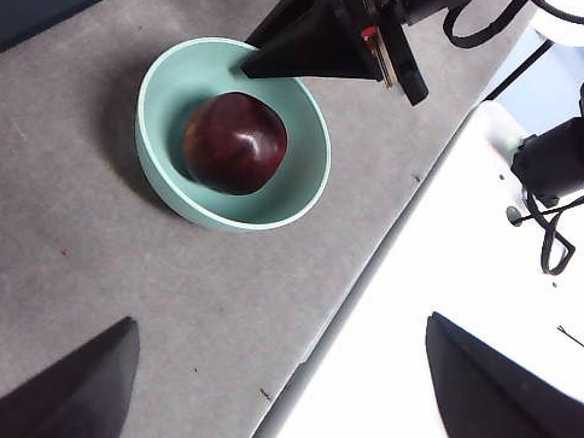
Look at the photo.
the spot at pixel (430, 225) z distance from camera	44.2 centimetres.
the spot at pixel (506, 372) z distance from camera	9.4 centimetres.
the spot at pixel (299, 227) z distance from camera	38.1 centimetres.
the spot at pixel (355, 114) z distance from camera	44.1 centimetres.
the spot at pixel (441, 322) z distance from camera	11.4 centimetres.
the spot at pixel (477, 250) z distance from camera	46.1 centimetres.
